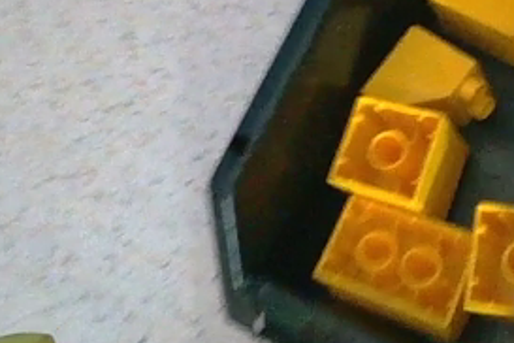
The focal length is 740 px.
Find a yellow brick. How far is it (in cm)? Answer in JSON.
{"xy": [396, 262], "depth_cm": 24.4}
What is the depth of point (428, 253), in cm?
24.2
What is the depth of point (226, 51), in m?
0.348
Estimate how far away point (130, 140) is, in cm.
35.2
